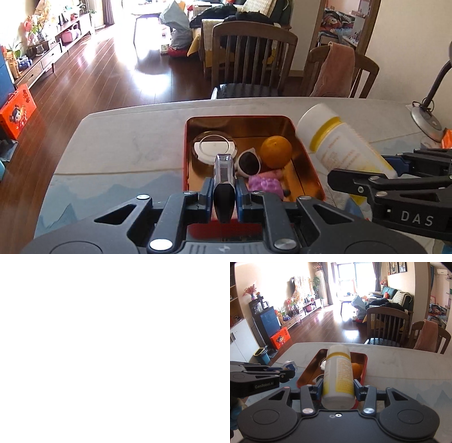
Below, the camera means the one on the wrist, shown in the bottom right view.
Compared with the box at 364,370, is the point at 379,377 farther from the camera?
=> Yes.
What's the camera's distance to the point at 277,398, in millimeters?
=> 73 mm.
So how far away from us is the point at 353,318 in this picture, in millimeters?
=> 2560 mm.
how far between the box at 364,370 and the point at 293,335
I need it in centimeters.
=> 256.6 cm.
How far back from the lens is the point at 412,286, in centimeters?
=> 117.4 cm.
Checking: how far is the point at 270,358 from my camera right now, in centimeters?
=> 176.3 cm.
